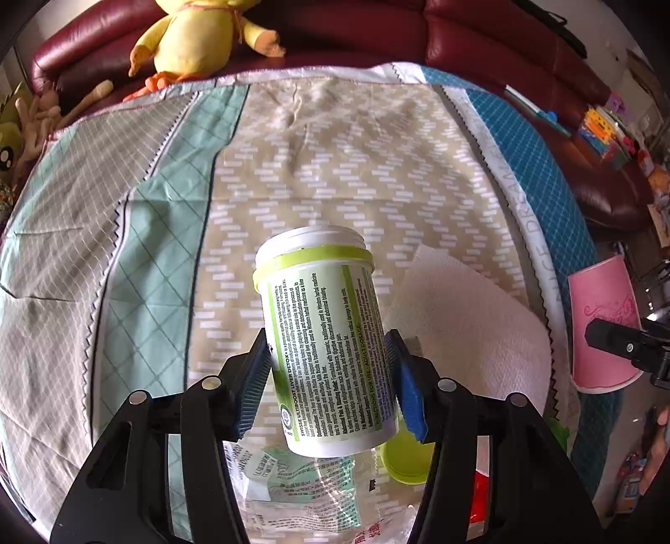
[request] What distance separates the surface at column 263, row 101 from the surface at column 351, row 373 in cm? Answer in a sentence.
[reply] The 3D distance between the surface at column 263, row 101 and the surface at column 351, row 373 comes to 32.3 centimeters.
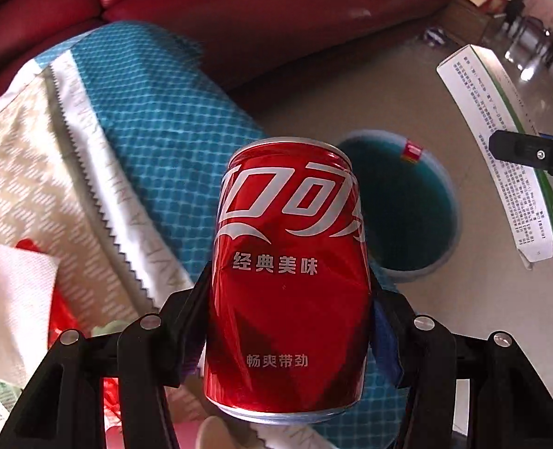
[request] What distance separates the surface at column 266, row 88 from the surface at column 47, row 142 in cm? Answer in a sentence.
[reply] The 3D distance between the surface at column 266, row 88 and the surface at column 47, row 142 comes to 58.8 centimeters.
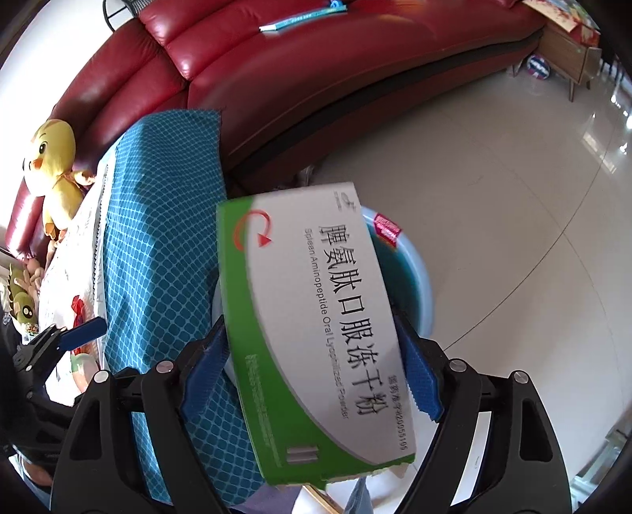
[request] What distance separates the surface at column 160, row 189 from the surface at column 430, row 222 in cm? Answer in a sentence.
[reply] The 3D distance between the surface at column 160, row 189 and the surface at column 430, row 222 comes to 65.2 centimeters.
